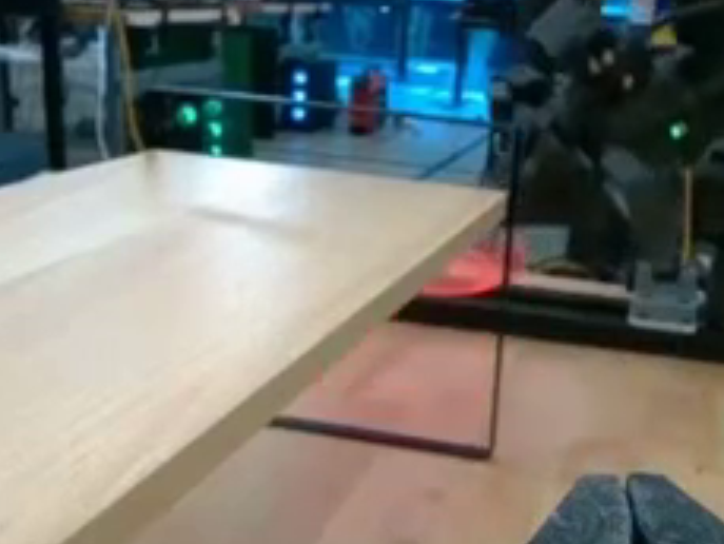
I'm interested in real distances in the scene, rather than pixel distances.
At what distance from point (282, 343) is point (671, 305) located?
54.1 centimetres

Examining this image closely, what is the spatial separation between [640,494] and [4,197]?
1.328 ft

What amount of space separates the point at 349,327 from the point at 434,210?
0.16 meters

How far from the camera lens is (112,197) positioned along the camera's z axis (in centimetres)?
46.3

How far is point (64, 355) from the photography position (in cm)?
27.9

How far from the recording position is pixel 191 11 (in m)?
4.79

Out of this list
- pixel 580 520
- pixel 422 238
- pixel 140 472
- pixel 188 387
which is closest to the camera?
pixel 580 520

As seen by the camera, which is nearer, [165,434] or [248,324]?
[165,434]

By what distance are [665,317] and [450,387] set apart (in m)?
0.20

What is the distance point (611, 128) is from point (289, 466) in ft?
0.83

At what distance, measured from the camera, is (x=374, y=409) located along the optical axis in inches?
24.46

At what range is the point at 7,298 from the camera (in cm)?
32.3

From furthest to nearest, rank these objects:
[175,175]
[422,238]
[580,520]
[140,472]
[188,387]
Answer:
[175,175]
[422,238]
[188,387]
[140,472]
[580,520]

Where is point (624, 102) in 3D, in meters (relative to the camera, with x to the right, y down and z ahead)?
(0.145, -0.093, 0.558)

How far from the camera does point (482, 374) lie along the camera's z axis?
680mm

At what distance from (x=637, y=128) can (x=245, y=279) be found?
0.29 m

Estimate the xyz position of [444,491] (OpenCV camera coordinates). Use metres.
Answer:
(0.042, 0.112, 0.518)

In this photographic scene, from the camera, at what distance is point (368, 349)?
2.369 ft

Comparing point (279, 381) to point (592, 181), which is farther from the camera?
point (592, 181)

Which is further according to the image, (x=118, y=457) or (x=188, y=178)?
(x=188, y=178)

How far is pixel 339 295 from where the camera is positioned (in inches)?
13.48

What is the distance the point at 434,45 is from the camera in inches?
182.00

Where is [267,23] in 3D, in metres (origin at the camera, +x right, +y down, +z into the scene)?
(-0.408, -1.126, 4.930)
